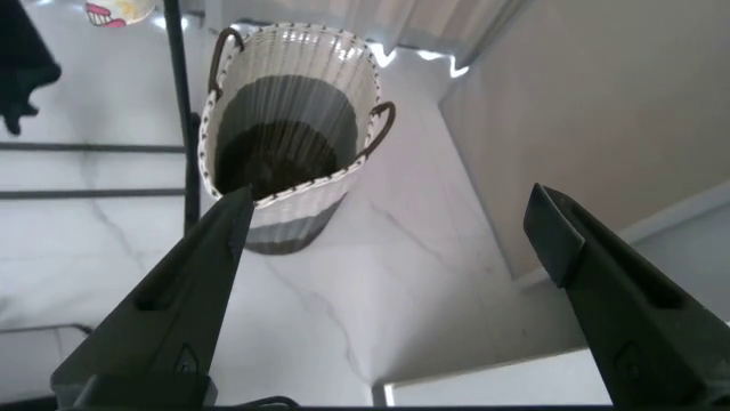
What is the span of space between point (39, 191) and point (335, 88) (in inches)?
30.75

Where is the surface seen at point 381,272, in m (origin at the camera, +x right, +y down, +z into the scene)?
(0.053, 0.192, 1.086)

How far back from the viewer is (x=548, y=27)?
1139mm

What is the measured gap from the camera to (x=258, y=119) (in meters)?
0.98

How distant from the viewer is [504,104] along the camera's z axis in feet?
4.20

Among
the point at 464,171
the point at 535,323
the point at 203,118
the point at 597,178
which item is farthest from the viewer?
the point at 464,171

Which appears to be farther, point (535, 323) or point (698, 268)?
point (535, 323)

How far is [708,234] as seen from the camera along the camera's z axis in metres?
0.81

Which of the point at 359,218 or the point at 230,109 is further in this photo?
the point at 359,218

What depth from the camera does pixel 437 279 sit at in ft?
3.73

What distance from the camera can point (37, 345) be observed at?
2.468 feet

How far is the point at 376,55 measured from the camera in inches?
60.81

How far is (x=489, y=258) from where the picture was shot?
4.075ft

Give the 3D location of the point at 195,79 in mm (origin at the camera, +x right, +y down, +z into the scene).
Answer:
(-551, -419, 1203)

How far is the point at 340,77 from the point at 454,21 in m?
0.87

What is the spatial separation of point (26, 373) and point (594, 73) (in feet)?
4.96

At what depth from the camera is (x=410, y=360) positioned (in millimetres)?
989

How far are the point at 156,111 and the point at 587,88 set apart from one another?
4.117ft

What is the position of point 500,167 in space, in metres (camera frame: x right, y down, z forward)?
(0.477, -0.138, 1.286)

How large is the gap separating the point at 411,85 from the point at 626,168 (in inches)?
33.93

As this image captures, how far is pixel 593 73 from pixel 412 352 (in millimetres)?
915

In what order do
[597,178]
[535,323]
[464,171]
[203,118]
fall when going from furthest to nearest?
[464,171] > [535,323] > [597,178] > [203,118]

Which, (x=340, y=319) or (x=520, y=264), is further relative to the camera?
(x=520, y=264)
